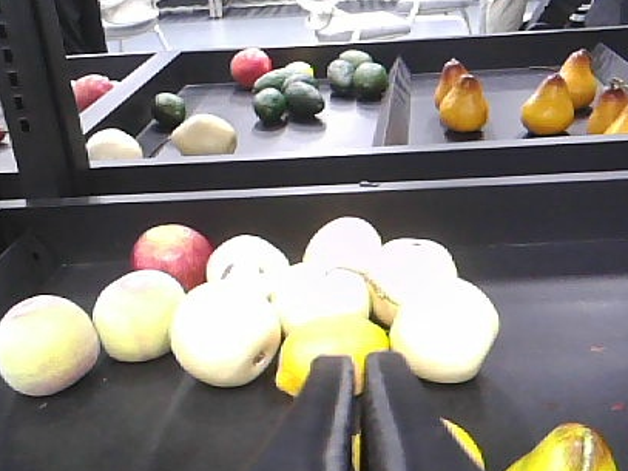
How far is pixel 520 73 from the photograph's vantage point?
149.9 cm

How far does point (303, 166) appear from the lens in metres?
0.908

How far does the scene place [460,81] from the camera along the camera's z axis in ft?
3.765

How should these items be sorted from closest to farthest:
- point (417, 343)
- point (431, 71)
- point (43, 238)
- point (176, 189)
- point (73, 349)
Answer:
point (417, 343) < point (73, 349) < point (43, 238) < point (176, 189) < point (431, 71)

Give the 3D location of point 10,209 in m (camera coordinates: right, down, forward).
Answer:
(-0.324, -0.028, 0.840)

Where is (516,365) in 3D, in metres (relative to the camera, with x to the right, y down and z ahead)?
(0.162, 0.105, 0.610)

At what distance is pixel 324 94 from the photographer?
57.49 inches

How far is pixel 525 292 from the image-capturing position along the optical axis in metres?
0.718

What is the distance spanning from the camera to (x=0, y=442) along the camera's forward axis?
58.4cm

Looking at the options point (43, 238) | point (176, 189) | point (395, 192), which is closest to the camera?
point (395, 192)

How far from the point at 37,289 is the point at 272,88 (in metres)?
0.609

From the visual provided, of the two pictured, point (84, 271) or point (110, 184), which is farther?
point (110, 184)

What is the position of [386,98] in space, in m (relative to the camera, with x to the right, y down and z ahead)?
(0.120, -0.229, 1.260)

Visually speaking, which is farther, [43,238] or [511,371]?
[43,238]

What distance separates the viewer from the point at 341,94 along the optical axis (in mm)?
1453

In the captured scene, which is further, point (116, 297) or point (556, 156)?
point (556, 156)

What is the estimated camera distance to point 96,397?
62.4cm

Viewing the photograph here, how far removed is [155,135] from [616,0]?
231.7cm

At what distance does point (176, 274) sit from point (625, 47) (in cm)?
116.2

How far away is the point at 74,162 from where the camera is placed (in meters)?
0.896

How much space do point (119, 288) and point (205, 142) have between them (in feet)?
1.475

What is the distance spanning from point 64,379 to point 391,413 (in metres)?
0.570

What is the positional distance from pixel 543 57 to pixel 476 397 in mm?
1118
